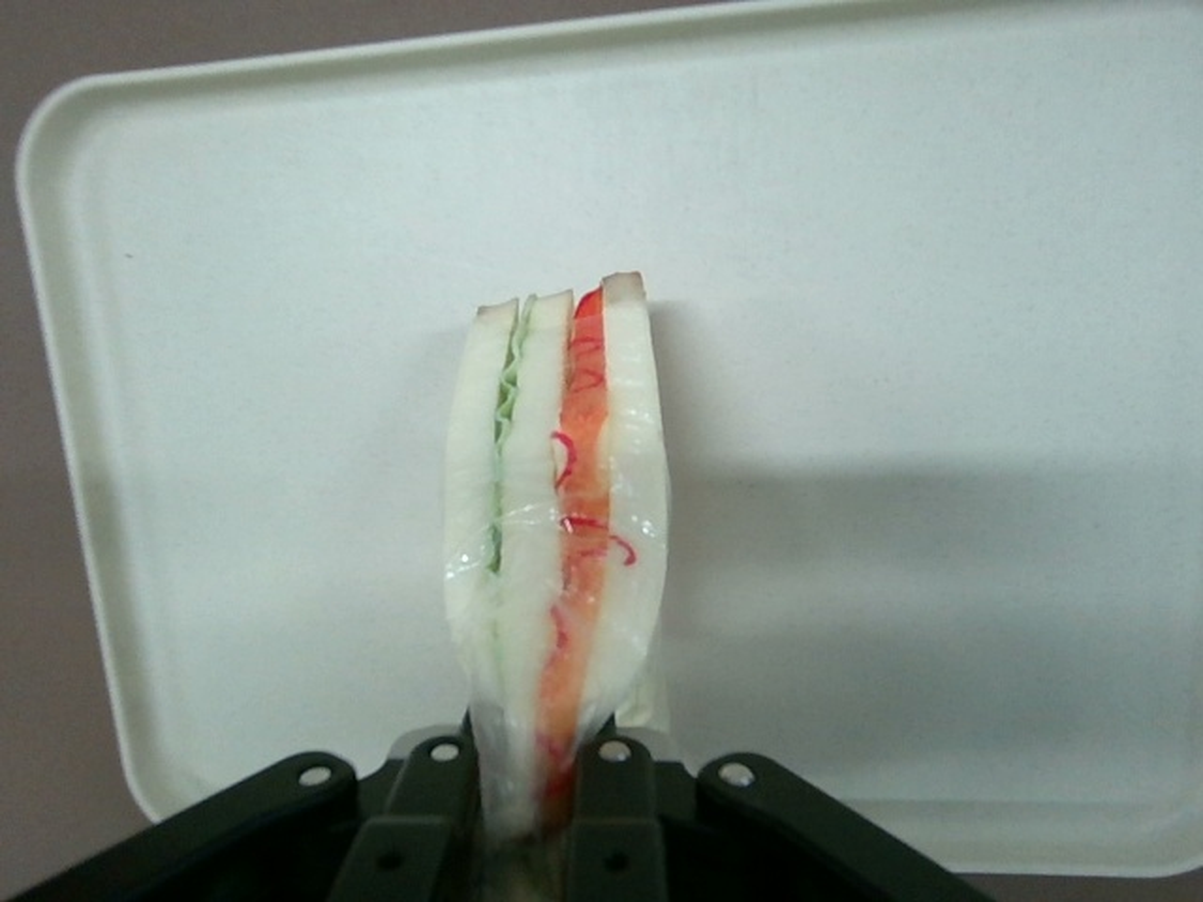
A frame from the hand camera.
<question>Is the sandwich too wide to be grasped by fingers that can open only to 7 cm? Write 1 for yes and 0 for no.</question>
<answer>0</answer>
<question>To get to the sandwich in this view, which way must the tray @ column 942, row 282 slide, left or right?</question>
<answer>Left.</answer>
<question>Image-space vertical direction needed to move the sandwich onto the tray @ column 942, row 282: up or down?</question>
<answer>Up.</answer>
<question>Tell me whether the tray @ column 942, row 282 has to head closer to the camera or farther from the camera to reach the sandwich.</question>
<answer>Closer.</answer>
